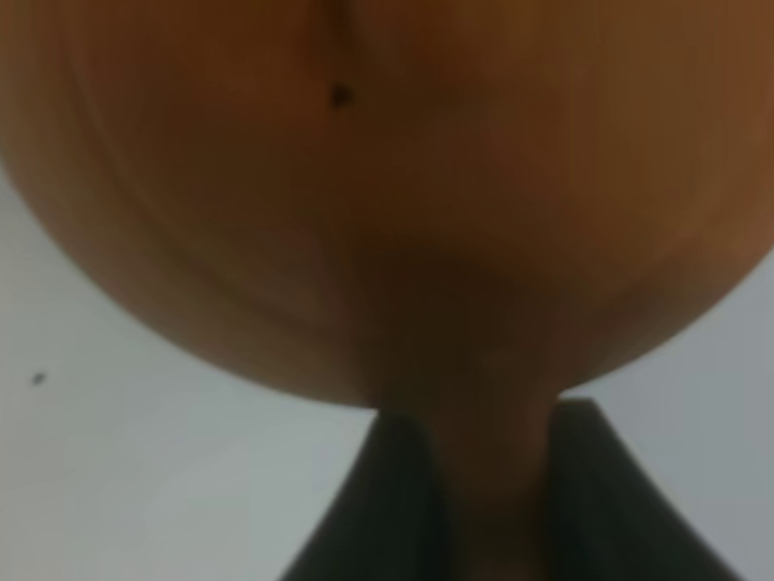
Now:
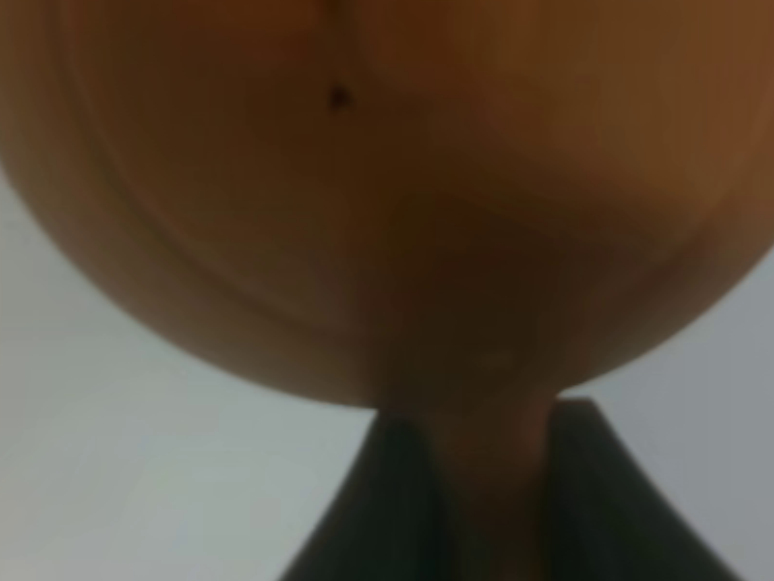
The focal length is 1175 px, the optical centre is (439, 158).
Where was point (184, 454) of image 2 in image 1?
[286, 488]
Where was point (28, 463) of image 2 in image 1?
[135, 507]
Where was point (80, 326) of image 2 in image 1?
[165, 370]
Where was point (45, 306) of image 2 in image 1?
[129, 355]
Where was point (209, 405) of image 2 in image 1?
[303, 439]
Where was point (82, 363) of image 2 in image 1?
[172, 406]
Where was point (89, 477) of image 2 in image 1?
[196, 517]
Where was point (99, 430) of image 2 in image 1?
[199, 471]
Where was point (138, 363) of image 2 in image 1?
[226, 402]
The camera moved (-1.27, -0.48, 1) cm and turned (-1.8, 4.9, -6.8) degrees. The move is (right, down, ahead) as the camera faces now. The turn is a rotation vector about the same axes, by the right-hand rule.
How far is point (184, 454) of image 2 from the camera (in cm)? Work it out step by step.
Match in image 1: (286, 488)
Lens distortion: small
Without the rotation = (286, 488) rotated by (1.8, -4.9, 6.8) degrees = (148, 427)
Disparity in x = 148 − 184 = -36 px
Pixels from centre = 148 − 439 = -291 px
Depth = (focal length × move right − pixels from centre × move ahead) ÷ disparity = (1175 × (-1.27) − (-291) × 1) ÷ (-36) = (-1492.25 − (-291)) ÷ (-36) = -1201.25 ÷ (-36) = 33.4 cm
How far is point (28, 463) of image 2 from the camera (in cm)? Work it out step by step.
Match in image 1: (135, 507)
Lens distortion: small
Without the rotation = (135, 507) rotated by (1.8, -4.9, 6.8) degrees = (-10, 431)
Disparity in x = -10 − 28 = -38 px
Pixels from centre = -10 − 439 = -449 px
Depth = (focal length × move right − pixels from centre × move ahead) ÷ disparity = (1175 × (-1.27) − (-449) × 1) ÷ (-38) = (-1492.25 − (-449)) ÷ (-38) = -1043.25 ÷ (-38) = 27.5 cm
